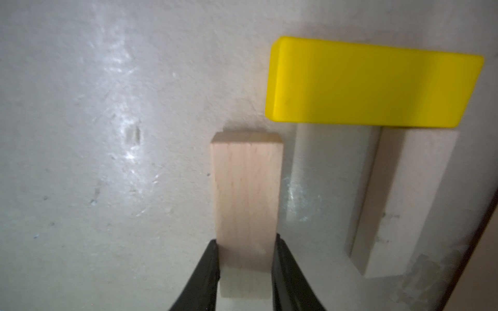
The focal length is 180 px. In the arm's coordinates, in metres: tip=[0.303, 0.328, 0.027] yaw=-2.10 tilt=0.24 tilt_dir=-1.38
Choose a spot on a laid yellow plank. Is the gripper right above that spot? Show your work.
Laid yellow plank: at (334, 82)
Going straight down, the gripper lands at: (247, 254)
Offset right in the picture: about 0.035 m
Offset up in the picture: about 0.082 m
Picture right, in the arm's axes = (cos(yaw), sin(yaw)) = (cos(-2.10), sin(-2.10)) = (-0.505, -0.863)
Picture up, in the arm's axes = (-sin(yaw), cos(yaw)) = (0.863, -0.505)
Move = offset right * picture right + offset up * picture up = 0.035 * (-0.505, -0.863) + 0.082 * (0.863, -0.505) = (0.053, -0.072) m
Target = tip + move = (0.303, 0.328) + (0.053, -0.072) = (0.356, 0.256) m
Distance to move = sqrt(0.053^2 + (-0.072)^2) = 0.089 m
Lined up (within 0.02 m)? 0.089 >= 0.02, so no
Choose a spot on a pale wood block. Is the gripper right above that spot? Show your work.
Pale wood block: at (414, 151)
Going straight down, the gripper lands at: (247, 254)
Offset right in the picture: about 0.080 m
Offset up in the picture: about 0.053 m
Picture right, in the arm's axes = (cos(yaw), sin(yaw)) = (cos(-2.10), sin(-2.10)) = (-0.505, -0.863)
Picture up, in the arm's axes = (-sin(yaw), cos(yaw)) = (0.863, -0.505)
Move = offset right * picture right + offset up * picture up = 0.080 * (-0.505, -0.863) + 0.053 * (0.863, -0.505) = (0.005, -0.096) m
Target = tip + move = (0.303, 0.328) + (0.005, -0.096) = (0.308, 0.232) m
Distance to move = sqrt(0.005^2 + (-0.096)^2) = 0.096 m
Lined up (within 0.02 m)? 0.096 >= 0.02, so no
